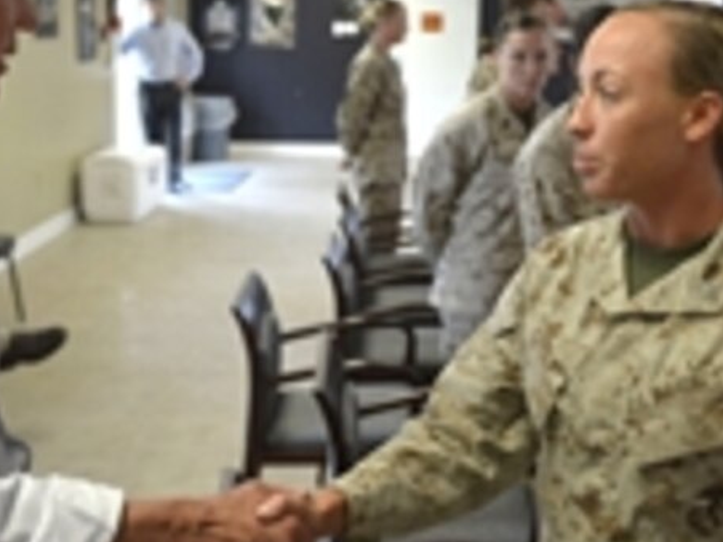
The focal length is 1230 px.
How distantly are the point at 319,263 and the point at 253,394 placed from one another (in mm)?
4857

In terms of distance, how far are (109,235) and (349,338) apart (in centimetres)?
512

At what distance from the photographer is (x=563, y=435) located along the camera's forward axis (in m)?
1.36

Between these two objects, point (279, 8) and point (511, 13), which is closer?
point (511, 13)

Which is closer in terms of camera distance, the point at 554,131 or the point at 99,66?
the point at 554,131

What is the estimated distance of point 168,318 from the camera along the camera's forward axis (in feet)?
21.0

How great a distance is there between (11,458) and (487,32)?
12919 millimetres

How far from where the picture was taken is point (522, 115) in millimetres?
3727

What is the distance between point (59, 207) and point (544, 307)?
8017mm

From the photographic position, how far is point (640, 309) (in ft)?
4.35

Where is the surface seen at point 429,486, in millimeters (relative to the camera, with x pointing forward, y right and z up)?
(1497, 84, -263)

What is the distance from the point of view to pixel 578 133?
1448mm

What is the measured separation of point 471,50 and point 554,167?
1190 cm

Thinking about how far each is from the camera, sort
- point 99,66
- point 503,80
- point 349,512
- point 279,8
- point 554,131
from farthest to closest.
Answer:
point 279,8
point 99,66
point 503,80
point 554,131
point 349,512

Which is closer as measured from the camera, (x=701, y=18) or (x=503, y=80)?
(x=701, y=18)

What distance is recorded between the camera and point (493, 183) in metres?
3.61

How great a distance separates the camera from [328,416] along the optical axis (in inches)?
106

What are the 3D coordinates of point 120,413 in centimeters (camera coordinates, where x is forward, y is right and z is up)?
(485, -93, -55)

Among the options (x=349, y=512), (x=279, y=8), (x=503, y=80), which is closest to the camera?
(x=349, y=512)

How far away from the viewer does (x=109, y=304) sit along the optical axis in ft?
22.1

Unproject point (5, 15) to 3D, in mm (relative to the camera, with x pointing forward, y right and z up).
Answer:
(1381, -392, 283)

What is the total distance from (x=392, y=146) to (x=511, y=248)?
3267 mm

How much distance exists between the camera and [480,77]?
15.9ft
